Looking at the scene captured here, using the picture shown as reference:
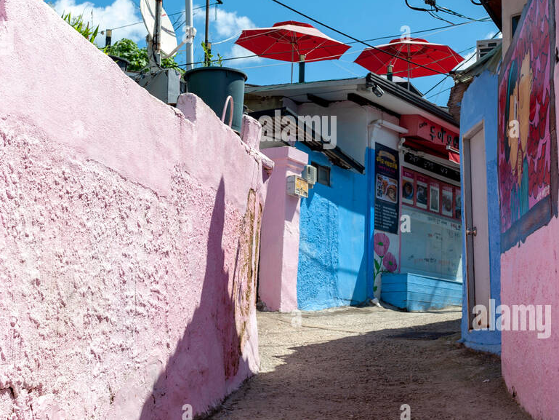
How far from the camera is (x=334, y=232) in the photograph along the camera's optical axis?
48.2 ft

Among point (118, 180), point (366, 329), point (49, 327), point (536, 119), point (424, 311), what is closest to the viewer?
point (49, 327)

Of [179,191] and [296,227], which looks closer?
[179,191]

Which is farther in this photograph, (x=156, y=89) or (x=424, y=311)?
(x=424, y=311)

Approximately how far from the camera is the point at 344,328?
11.4 m

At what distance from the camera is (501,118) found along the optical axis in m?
7.44

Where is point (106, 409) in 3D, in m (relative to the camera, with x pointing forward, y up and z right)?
(4.36, -1.06, -0.92)

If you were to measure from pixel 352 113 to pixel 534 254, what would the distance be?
1070cm

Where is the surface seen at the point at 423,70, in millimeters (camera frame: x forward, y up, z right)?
(18676, 3302, 3408)

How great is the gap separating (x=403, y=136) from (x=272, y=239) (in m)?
5.72

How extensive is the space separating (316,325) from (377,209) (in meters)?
5.40

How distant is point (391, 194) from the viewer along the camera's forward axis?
1694 centimetres

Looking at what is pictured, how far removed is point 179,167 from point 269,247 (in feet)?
23.5

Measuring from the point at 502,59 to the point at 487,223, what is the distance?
1.90 meters

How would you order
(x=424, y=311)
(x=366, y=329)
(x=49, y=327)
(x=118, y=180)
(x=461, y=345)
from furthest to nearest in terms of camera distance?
(x=424, y=311) > (x=366, y=329) > (x=461, y=345) > (x=118, y=180) > (x=49, y=327)

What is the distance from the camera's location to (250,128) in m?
8.26

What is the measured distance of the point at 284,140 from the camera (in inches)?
527

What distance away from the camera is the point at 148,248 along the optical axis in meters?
5.11

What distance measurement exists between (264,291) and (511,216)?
20.6 feet

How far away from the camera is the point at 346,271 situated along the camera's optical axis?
15.1m

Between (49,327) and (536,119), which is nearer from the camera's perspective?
(49,327)

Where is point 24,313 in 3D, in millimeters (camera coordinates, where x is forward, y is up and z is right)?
(3524, -446, -1107)

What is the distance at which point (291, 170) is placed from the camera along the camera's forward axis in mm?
13030
